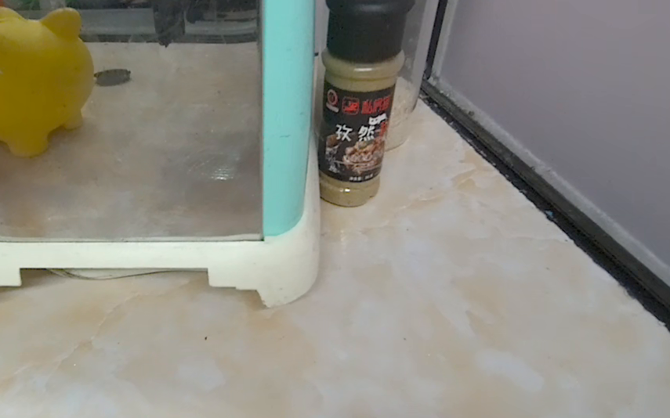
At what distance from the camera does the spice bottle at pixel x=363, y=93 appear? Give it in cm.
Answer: Looks like 28.2 cm.
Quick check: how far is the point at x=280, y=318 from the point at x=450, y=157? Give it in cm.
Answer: About 16.9 cm apart.
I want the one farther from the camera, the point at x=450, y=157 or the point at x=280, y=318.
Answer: The point at x=450, y=157 is more distant.
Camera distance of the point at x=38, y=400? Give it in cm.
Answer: The camera is 19.8 cm from the point at x=38, y=400.
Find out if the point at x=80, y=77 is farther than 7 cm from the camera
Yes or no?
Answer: Yes
